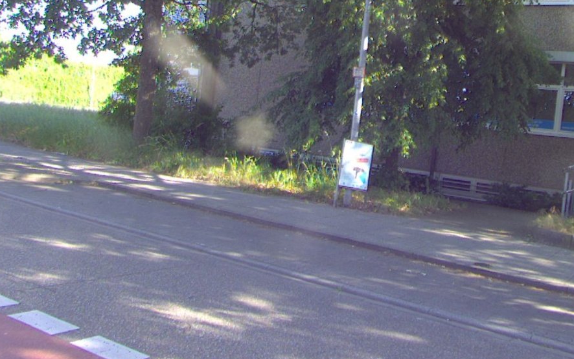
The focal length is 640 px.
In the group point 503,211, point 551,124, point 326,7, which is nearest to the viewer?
point 326,7

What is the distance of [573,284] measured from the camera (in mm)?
7762

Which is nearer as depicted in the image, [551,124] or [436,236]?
[436,236]

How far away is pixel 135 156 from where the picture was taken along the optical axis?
16.2 m

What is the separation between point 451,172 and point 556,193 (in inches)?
126

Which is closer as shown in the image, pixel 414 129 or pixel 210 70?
pixel 414 129

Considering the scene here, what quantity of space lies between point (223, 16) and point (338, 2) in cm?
860

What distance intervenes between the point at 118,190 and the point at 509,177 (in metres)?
12.2

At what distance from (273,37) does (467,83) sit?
879 cm

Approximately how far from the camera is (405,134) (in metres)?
13.4

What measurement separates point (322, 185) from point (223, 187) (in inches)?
80.2

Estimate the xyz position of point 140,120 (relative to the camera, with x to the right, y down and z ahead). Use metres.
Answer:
(-3.73, -1.49, 16.71)

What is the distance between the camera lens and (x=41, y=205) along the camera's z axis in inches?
392

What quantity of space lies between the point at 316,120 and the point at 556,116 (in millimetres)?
8484

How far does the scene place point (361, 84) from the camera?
12.0 m

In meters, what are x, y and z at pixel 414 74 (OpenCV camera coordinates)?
(2.85, -2.25, 13.96)

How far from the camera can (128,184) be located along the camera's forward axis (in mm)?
12388

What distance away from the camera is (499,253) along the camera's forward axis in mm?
9123

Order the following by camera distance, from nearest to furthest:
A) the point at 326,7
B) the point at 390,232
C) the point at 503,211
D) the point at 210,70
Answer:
the point at 390,232
the point at 326,7
the point at 503,211
the point at 210,70

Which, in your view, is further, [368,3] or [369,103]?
[369,103]

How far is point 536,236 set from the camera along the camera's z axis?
10488 mm

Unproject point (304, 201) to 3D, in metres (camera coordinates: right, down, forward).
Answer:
(0.35, 0.39, 12.37)

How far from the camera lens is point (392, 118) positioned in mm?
13957
